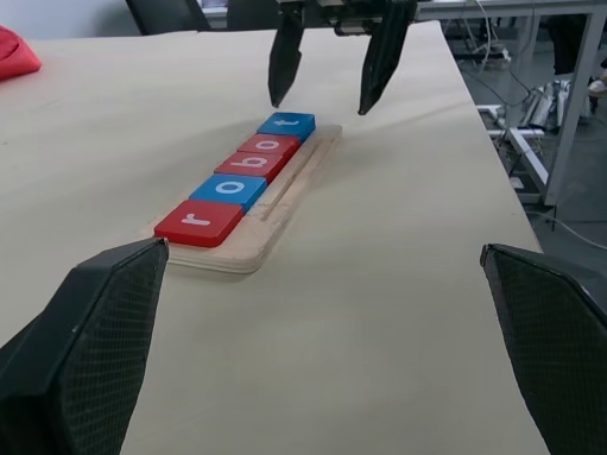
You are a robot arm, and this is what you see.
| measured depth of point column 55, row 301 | 0.07 m. |
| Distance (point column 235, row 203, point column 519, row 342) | 0.15 m. |
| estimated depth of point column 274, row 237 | 0.21 m. |
